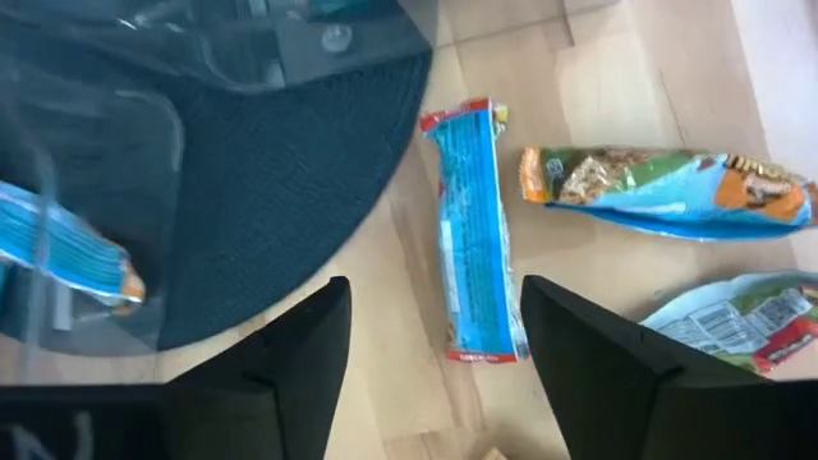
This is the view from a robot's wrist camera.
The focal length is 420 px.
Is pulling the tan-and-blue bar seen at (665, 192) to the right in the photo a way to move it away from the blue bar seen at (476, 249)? yes
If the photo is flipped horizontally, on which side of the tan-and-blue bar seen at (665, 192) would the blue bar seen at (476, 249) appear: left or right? right
